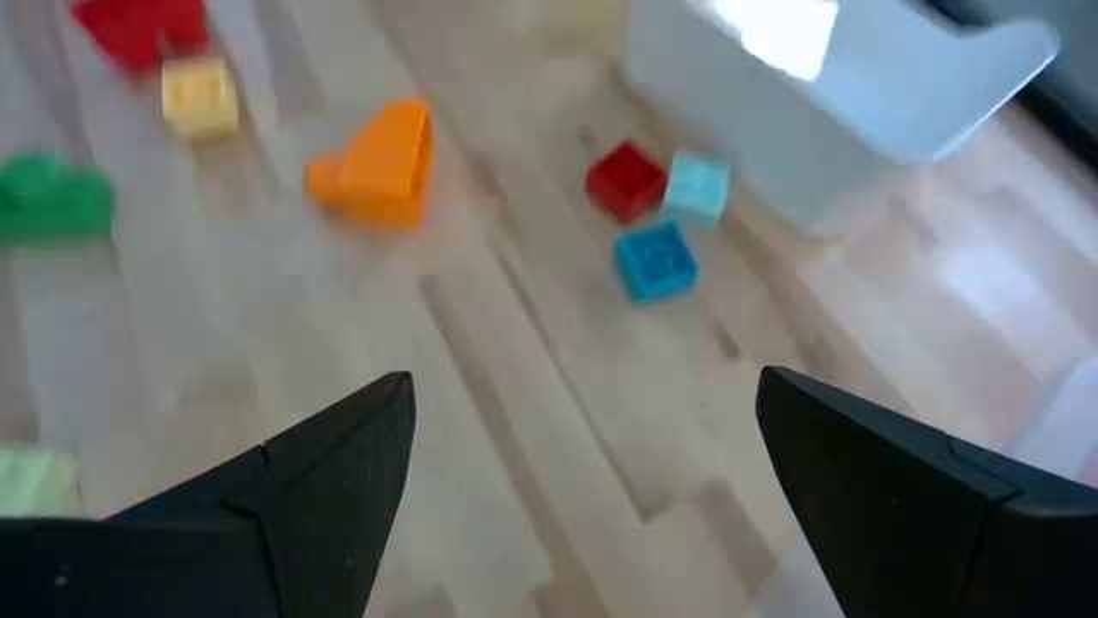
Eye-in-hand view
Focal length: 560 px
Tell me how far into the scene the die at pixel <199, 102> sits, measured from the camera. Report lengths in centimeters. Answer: 30.2
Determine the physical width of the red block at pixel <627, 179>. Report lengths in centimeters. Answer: 3.6
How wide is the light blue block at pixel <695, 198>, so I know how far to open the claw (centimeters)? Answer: 3.2
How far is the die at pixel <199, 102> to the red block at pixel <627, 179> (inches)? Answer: 9.3
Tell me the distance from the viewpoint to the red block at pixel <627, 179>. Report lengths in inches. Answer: 11.7
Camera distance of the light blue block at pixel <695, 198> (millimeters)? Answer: 297
